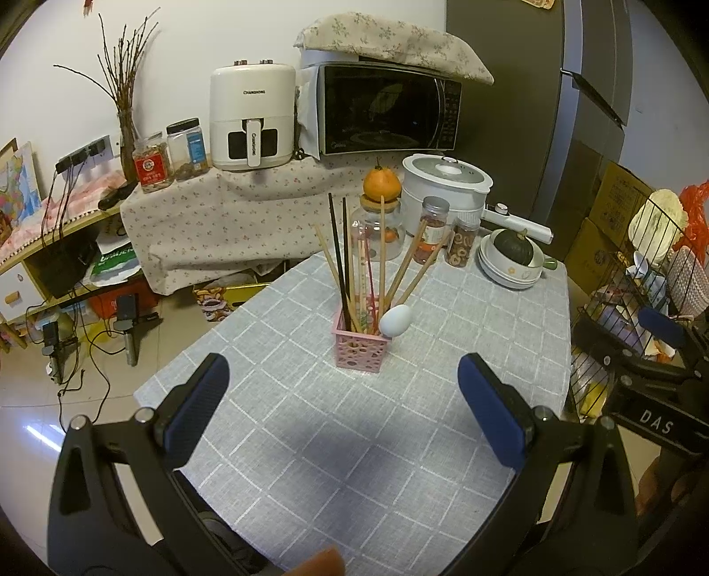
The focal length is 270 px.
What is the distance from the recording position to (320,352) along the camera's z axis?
427mm

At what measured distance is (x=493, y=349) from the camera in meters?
0.43

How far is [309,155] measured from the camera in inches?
28.79

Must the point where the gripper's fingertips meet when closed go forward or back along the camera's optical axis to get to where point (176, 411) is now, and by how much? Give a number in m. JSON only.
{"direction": "back", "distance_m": 0.062}

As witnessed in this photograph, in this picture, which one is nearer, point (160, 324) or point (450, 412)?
point (450, 412)

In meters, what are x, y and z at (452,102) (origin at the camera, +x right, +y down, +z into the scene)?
(0.335, -0.539, 0.651)

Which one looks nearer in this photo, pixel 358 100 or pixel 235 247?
pixel 358 100

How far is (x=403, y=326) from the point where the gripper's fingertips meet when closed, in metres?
0.19

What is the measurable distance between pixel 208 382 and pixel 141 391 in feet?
1.34

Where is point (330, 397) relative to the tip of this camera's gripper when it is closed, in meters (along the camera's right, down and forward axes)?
(-0.017, 0.137, 0.239)

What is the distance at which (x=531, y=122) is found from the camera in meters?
0.60

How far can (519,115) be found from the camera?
0.63m

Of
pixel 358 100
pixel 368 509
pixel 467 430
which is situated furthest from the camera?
pixel 358 100

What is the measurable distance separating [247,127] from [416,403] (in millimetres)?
644

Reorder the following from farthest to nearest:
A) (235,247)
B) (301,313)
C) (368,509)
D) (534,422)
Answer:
(235,247) → (301,313) → (368,509) → (534,422)

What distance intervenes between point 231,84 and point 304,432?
0.73 m

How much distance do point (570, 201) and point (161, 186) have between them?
1.29 metres

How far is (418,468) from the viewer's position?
0.935ft

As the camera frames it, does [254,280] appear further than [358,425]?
Yes

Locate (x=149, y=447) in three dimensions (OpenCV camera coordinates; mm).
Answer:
(-55, 48, 52)

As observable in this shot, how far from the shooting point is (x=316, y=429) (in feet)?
1.08

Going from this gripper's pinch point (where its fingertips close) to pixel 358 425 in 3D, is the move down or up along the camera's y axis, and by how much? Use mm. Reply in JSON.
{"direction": "down", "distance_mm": 166}

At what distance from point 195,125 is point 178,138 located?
5.6 cm

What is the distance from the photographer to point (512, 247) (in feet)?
1.66

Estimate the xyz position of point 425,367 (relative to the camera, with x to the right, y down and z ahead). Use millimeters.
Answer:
(133, 141, 409)

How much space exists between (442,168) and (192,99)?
798 millimetres

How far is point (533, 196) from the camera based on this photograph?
703 mm
